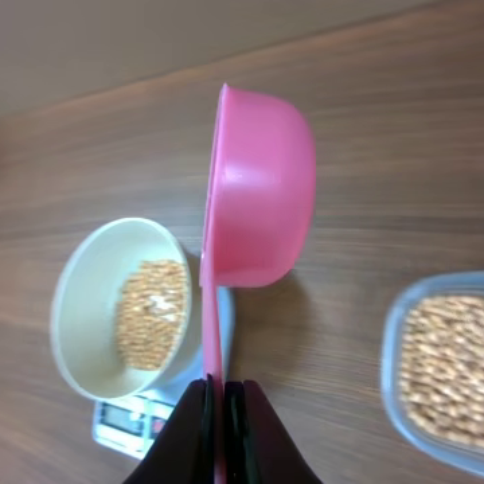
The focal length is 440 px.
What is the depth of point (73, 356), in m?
0.423
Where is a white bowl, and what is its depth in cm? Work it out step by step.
Location: (132, 241)
Edges: (125, 218), (125, 395)
Apparent span = 395 - 218 = 177 px
Actual span ~ 16.5 cm
Distance from the camera = focal length * actual span / apparent span = 440 * 16.5 / 177 = 41.0 cm
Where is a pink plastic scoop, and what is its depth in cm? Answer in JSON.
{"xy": [264, 155], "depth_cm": 13.0}
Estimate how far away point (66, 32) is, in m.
0.563
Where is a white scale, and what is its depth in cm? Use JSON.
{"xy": [129, 418], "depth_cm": 45.6}
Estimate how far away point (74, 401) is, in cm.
53.1
